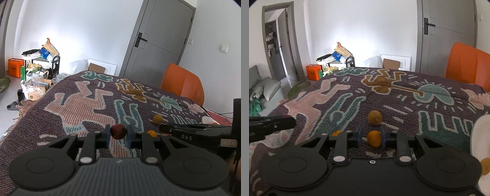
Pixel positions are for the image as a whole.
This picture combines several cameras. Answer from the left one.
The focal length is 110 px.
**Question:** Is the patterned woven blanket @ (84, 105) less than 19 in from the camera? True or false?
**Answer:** True

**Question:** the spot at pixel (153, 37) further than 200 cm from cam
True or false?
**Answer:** False

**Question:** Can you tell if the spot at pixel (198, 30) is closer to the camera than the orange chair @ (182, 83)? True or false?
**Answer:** False

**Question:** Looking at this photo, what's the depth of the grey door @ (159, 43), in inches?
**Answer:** Approx. 58.2 in

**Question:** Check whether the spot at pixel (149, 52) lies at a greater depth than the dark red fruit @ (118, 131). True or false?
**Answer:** True

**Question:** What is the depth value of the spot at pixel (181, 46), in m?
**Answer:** Approx. 1.478 m

